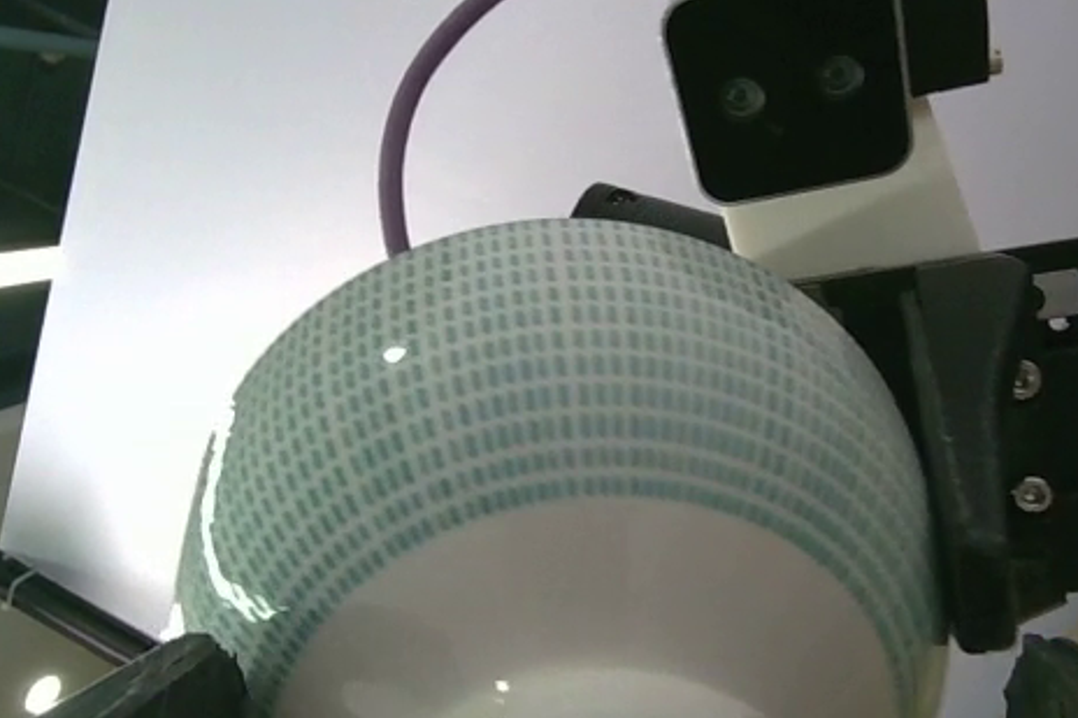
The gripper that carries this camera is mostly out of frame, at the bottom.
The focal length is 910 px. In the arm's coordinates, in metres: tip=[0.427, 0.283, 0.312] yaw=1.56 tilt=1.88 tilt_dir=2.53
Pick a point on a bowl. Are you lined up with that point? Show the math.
Bowl: pixel (570, 505)
Going straight down, the gripper lands at: (626, 691)
Error right in the image ≈ 0.014 m, ignoring height (the point only appears left of the landing spot because of the viewpoint)
Error up in the image ≈ -0.012 m, ignoring height (the point only appears above the landing spot because of the viewpoint)
Image right, in the arm's axes = (cos(yaw), sin(yaw)) = (cos(1.56), sin(1.56)) = (0.011, 1.000)
Image up, in the arm's axes = (-sin(yaw), cos(yaw)) = (-1.000, 0.011)
Move = error right × image right + error up × image up = 0.014 × (0.011, 1.000) + (-0.012) × (-1.000, 0.011) = (0.012, 0.014) m
New position = tip + move = (0.427, 0.283) + (0.012, 0.014) = (0.439, 0.297) m
Length of the move = √(0.012² + 0.014²) = 0.018 m
Lined up (within 0.02 m)? 0.018 < 0.02, so yes
